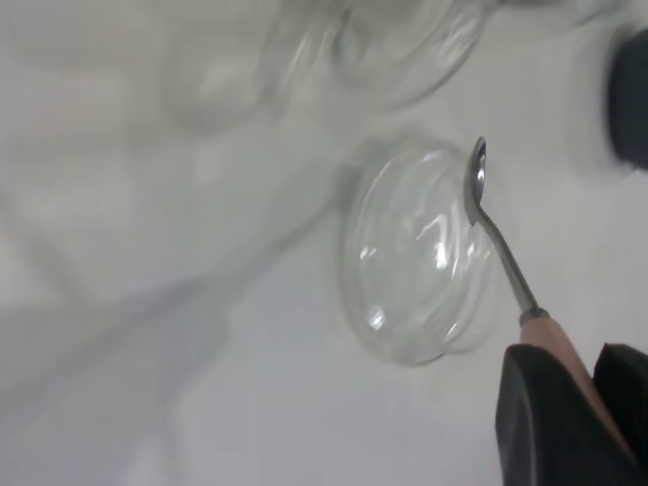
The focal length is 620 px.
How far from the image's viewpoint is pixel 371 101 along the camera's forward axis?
0.23m

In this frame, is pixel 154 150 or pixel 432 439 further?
pixel 432 439

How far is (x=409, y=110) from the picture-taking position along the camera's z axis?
0.807 feet

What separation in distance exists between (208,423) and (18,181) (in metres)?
0.09

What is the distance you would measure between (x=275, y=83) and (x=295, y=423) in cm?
11.5

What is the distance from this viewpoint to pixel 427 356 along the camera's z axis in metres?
0.27

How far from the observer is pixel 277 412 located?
20.9 cm

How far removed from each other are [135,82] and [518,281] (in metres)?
0.23

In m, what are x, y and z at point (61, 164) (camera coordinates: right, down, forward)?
(-0.065, -0.021, 0.151)

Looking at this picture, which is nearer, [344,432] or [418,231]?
[344,432]

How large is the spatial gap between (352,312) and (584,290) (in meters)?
0.21

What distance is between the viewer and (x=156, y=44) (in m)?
0.17

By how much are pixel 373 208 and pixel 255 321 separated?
0.07m

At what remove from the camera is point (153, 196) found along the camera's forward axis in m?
0.17

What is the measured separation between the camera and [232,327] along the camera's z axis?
193 millimetres

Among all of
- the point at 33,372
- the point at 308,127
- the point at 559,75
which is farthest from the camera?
the point at 559,75

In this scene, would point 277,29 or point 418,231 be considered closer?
point 277,29

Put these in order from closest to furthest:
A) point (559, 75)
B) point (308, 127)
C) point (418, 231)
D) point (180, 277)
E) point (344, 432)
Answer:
point (180, 277) → point (308, 127) → point (344, 432) → point (418, 231) → point (559, 75)

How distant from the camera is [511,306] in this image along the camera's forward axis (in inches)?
12.56

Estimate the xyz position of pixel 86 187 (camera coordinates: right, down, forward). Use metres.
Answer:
(-0.061, -0.016, 0.156)

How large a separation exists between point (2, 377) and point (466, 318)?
199 mm

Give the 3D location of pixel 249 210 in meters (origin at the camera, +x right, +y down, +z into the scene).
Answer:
(-0.025, -0.013, 0.194)

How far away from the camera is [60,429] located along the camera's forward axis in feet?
0.52
